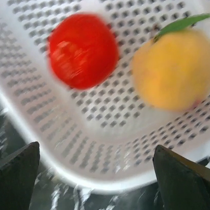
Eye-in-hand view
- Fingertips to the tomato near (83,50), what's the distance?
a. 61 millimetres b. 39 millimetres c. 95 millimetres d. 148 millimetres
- c
